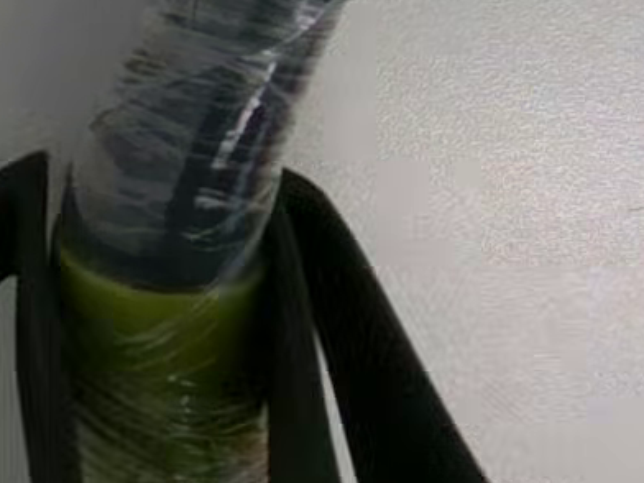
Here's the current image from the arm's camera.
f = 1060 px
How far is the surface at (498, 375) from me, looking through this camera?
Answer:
The surface at (498, 375) sits about 14.9 cm away.
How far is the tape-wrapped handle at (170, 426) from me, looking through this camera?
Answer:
The tape-wrapped handle at (170, 426) sits about 10.1 cm away.
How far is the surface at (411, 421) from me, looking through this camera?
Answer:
The surface at (411, 421) sits about 9.3 cm away.
